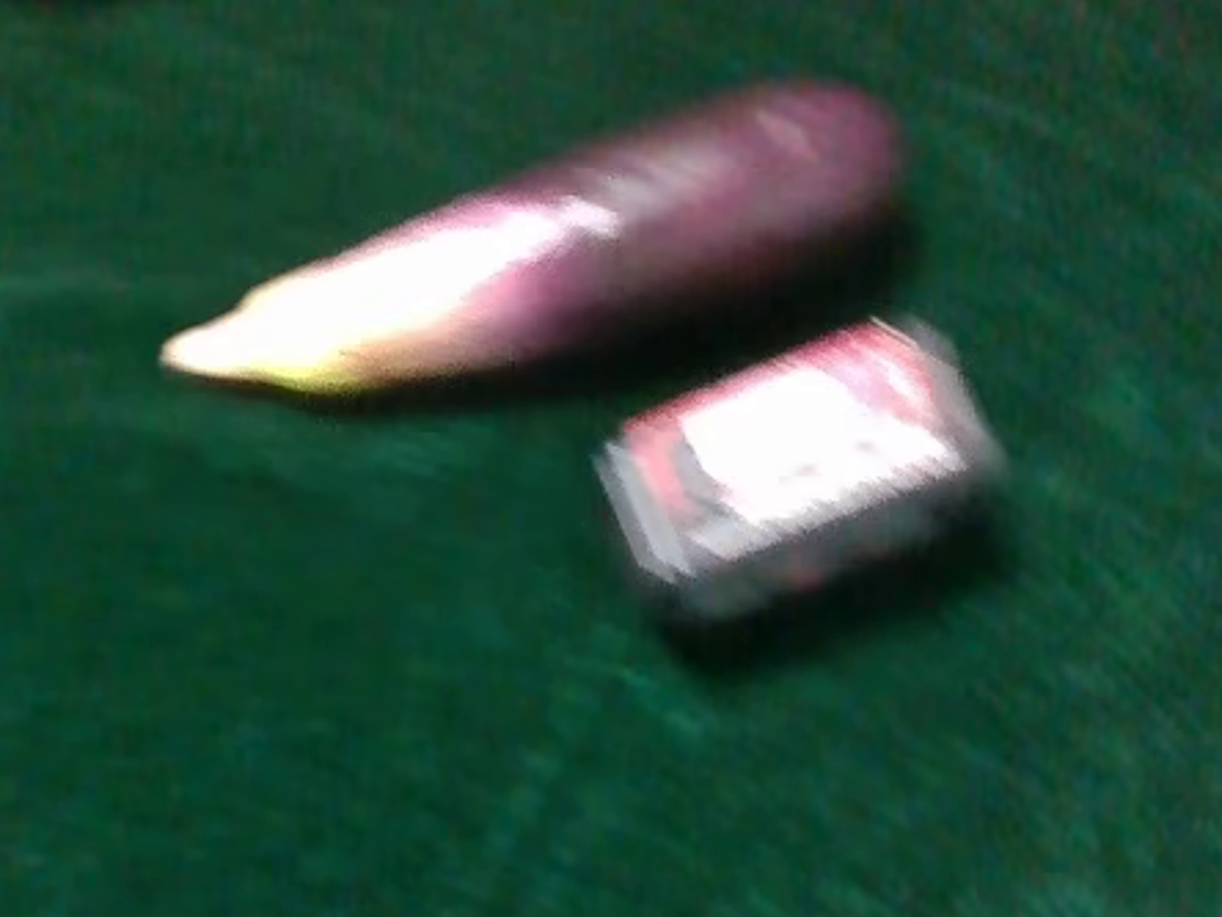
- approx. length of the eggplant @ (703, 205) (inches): 6.8
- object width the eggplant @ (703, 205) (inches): 1.6
